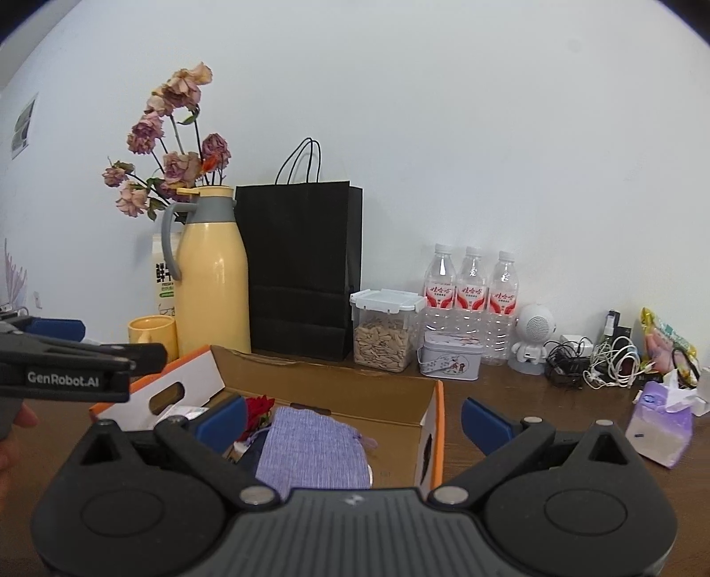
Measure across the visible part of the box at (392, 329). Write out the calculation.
True size ≈ 11.8 cm
Opposite edges: (353, 322), (418, 335)
Size in pixels = √((418 − 353)² + (335 − 322)²) = 66 px
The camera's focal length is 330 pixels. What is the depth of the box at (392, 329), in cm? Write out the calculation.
Depth = focal length × true size / size in pixels = 330 × 11.8 / 66 = 59.0 cm
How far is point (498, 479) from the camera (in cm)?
6.1
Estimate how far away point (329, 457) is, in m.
0.28
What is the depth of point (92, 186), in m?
0.82
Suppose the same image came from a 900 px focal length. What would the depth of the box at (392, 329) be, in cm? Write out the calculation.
Depth = focal length × true size / size in pixels = 900 × 11.8 / 66 = 160.9 cm
